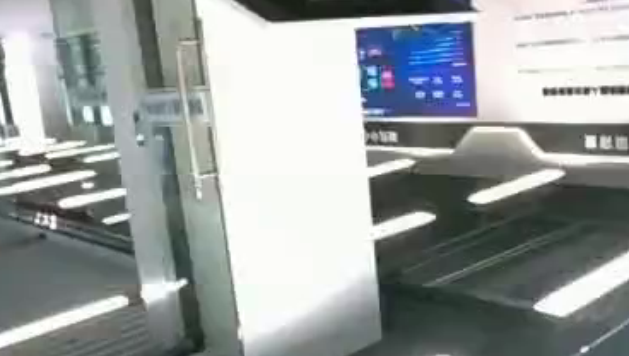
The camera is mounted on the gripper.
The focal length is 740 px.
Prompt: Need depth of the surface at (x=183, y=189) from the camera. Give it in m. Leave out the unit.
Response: 3.7

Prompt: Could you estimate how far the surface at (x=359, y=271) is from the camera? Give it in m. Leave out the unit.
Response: 4.0

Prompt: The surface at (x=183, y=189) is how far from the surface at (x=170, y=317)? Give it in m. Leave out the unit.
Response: 0.8

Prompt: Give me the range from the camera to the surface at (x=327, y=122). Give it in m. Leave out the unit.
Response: 3.8

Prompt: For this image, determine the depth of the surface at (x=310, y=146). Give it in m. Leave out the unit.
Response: 3.7

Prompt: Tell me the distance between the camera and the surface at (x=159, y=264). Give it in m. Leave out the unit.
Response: 4.1

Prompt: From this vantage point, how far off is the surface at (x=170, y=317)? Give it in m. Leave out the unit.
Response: 4.1

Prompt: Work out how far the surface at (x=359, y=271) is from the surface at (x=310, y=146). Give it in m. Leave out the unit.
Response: 0.8

